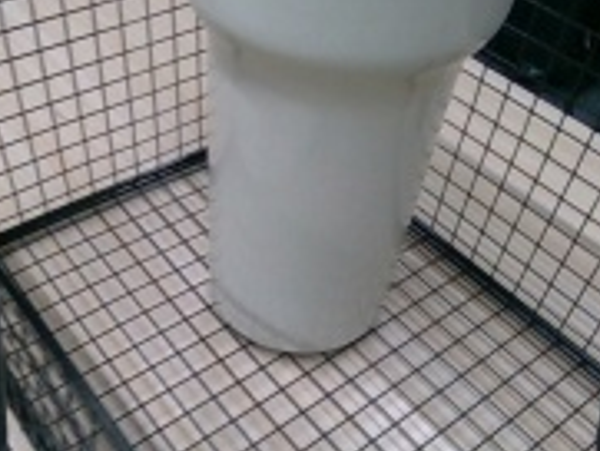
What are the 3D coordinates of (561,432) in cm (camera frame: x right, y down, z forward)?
(10.4, 8.3, 29.3)

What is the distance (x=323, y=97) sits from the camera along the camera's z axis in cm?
20.7

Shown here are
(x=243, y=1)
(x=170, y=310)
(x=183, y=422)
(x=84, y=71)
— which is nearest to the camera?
(x=243, y=1)

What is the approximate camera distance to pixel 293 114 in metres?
0.214

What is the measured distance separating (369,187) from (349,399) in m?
0.101

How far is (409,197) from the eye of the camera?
0.258 meters

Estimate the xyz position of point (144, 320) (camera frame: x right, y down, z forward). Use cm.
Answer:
(-6.9, 4.2, 31.1)

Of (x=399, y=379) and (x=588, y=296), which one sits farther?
(x=588, y=296)

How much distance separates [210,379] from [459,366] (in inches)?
4.17

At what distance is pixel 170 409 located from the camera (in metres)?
0.280

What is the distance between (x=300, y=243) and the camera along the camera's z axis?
0.831 feet

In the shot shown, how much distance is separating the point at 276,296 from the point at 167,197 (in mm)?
121

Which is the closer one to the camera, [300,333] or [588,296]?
[300,333]

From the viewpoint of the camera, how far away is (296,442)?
0.907 feet

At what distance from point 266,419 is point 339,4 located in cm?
16.7

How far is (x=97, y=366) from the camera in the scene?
0.287 meters

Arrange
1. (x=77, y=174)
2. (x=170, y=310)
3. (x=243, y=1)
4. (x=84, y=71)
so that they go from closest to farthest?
(x=243, y=1) → (x=170, y=310) → (x=77, y=174) → (x=84, y=71)

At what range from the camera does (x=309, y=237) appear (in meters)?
0.250

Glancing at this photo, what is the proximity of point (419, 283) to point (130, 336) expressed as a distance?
0.137 metres

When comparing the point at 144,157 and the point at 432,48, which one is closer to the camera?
the point at 432,48

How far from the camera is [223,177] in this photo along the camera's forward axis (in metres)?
0.251

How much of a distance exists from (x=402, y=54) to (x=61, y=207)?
0.699 ft

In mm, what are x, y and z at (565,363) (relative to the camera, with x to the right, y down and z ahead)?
(114, 60, 320)
